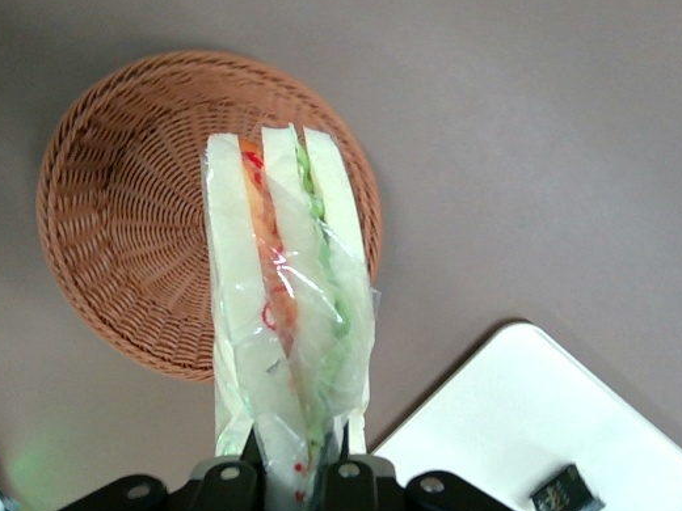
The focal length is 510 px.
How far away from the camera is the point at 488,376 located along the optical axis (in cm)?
54.3

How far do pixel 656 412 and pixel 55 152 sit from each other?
0.666 metres

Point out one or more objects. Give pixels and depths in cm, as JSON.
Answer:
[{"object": "sandwich", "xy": [285, 288], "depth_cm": 13.6}, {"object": "tray", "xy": [517, 454], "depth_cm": 58.0}, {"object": "basket", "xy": [125, 216], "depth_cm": 48.3}]

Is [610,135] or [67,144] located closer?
[67,144]

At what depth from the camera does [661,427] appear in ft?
1.867

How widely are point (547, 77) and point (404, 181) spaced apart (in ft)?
0.518

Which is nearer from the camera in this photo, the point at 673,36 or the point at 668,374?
the point at 673,36

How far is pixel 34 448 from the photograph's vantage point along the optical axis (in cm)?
58.2

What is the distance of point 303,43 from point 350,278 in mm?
362

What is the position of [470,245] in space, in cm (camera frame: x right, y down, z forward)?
(12.9, -1.0, 50.1)

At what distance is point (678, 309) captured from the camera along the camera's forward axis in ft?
1.713

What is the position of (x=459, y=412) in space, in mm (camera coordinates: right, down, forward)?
(132, 174, 557)

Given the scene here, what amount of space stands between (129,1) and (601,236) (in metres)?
0.484

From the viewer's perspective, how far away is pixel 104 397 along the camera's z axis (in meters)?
0.560

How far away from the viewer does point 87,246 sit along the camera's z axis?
475mm

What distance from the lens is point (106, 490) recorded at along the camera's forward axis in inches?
4.27

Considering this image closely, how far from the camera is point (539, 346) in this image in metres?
0.532

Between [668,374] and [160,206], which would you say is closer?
[160,206]
